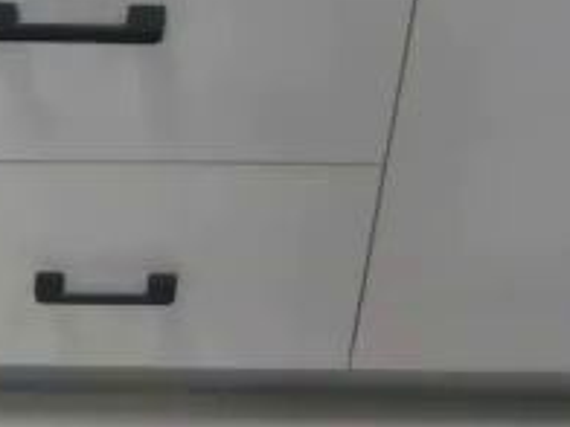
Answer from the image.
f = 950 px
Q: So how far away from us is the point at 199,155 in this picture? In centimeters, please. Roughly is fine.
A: 63 cm.
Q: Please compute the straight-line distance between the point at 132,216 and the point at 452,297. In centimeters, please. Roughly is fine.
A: 25 cm.
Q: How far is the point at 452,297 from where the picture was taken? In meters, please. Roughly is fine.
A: 0.74 m.
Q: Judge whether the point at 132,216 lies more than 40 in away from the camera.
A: Nope.
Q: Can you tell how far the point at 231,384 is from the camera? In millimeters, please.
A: 858 mm.
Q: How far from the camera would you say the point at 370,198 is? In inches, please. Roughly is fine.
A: 26 in.
